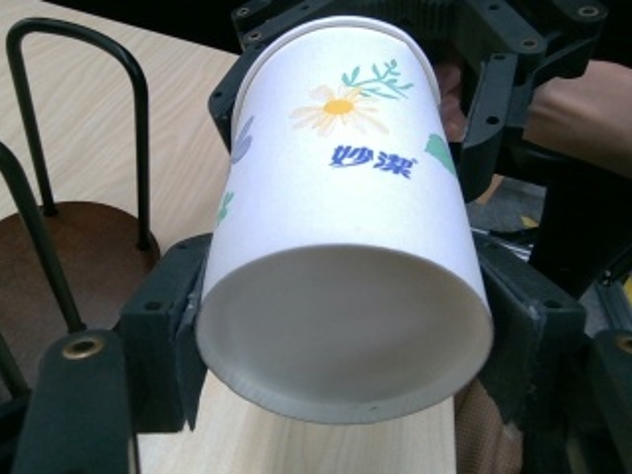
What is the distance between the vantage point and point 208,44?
0.55 metres

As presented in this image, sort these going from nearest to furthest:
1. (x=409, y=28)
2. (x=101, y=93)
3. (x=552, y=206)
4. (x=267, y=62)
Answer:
(x=267, y=62) → (x=409, y=28) → (x=101, y=93) → (x=552, y=206)

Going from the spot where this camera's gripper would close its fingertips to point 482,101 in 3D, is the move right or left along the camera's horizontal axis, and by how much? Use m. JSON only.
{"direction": "right", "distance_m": 0.042}

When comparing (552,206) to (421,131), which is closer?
(421,131)

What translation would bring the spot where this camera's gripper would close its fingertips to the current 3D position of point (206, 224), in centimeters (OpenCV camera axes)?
(-8.0, -1.6, 18.1)

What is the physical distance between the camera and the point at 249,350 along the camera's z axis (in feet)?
0.24

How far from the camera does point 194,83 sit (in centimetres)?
42.8

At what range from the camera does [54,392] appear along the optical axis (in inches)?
1.86

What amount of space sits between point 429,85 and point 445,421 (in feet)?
0.63

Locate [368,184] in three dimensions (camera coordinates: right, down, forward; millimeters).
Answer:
(8, -8, 65)

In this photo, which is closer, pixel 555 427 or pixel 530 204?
pixel 555 427

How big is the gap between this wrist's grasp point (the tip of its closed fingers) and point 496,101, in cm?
6.4

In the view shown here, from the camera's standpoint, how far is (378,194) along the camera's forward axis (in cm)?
6.4

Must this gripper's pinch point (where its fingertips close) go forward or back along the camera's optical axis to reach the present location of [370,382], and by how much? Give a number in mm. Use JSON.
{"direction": "back", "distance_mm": 37}

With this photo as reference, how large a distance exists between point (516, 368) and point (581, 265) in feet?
1.41

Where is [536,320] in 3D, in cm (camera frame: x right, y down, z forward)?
(3.1, 1.2, 6.2)

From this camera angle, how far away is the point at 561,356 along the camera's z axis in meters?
0.06

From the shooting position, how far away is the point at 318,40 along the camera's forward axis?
0.10 m

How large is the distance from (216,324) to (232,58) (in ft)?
1.57

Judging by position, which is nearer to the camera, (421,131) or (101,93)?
(421,131)

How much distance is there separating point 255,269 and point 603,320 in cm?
156.2

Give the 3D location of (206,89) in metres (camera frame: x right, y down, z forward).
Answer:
(-0.110, -0.148, 0.424)

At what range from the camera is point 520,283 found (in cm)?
7.0

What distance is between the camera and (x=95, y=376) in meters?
0.05

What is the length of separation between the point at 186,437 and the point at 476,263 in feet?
0.58

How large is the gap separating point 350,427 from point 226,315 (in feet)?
0.58

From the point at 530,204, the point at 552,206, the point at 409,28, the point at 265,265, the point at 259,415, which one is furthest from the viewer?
the point at 530,204
